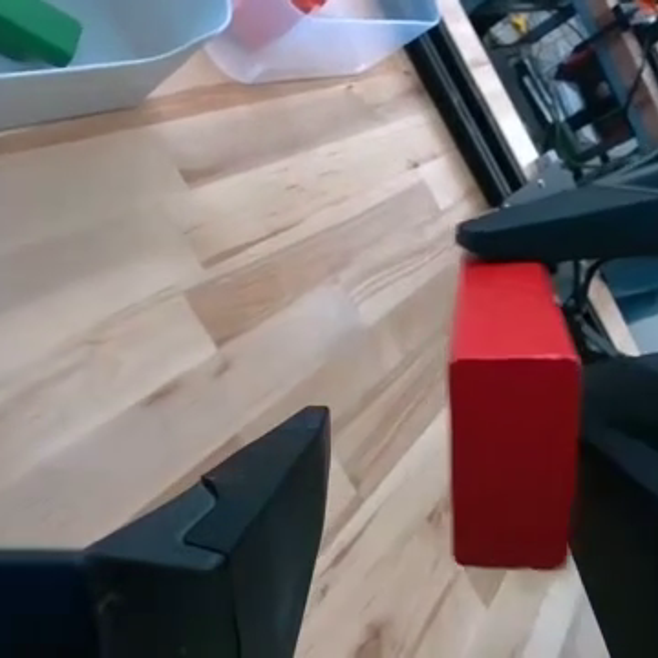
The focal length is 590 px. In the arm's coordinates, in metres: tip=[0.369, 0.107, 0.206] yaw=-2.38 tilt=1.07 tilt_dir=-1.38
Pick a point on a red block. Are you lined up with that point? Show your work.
Red block: pixel (514, 366)
Going straight down, the gripper lands at: (51, 551)
Gap right in the picture ≈ -0.018 m (measured parallel to the ground, though from here the point appears right of the landing spot)
Gap up in the picture ≈ 0.000 m
Picture right, in the arm's axes = (cos(yaw), sin(yaw)) = (cos(-2.38), sin(-2.38)) = (-0.724, -0.690)
Picture up, in the arm's axes = (-sin(yaw), cos(yaw)) = (0.690, -0.724)
Move = gap right · picture right + gap up · picture up = -0.018 · (-0.724, -0.690) + 0.000 · (0.690, -0.724) = (0.013, 0.012) m
New position = tip + move = (0.369, 0.107) + (0.013, 0.012) = (0.382, 0.119) m
Length of the move = √(0.013² + 0.012²) = 0.018 m
Lined up (within 0.02 m)? 0.018 < 0.02, so yes
